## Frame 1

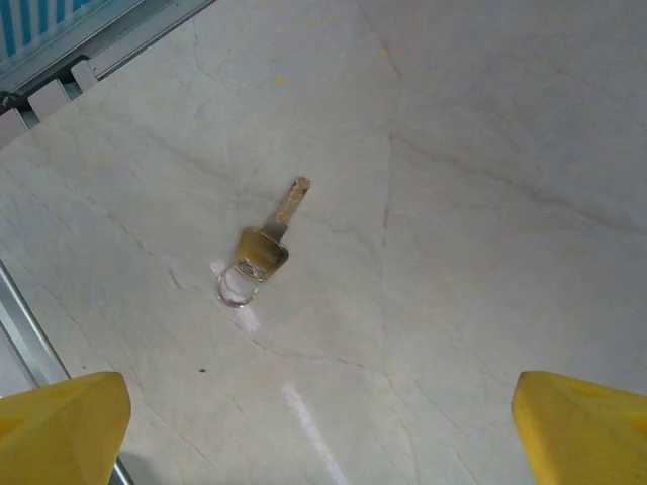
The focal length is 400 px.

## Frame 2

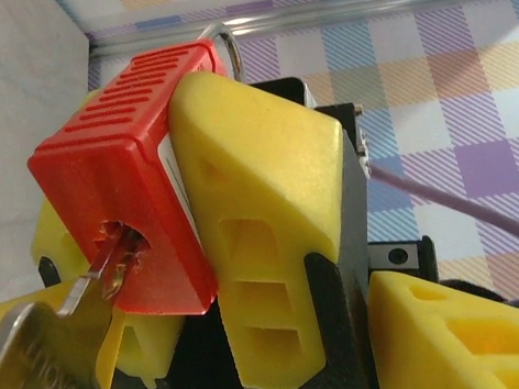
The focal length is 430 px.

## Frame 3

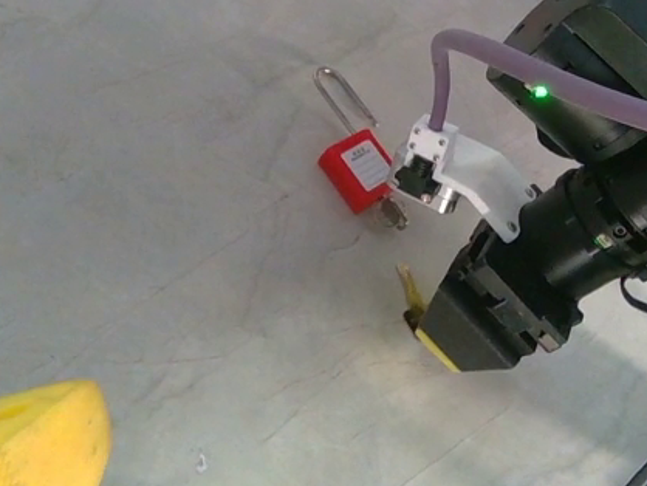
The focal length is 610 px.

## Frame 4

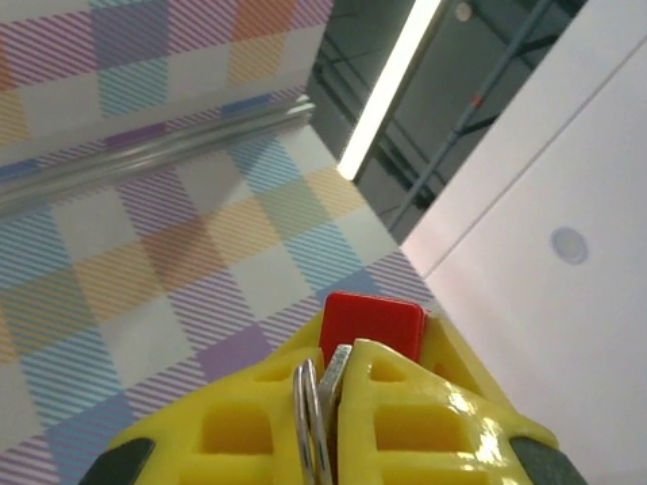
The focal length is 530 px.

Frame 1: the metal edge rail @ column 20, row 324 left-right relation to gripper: left
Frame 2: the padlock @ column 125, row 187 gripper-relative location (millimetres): left by 19 / up by 35 / back by 10
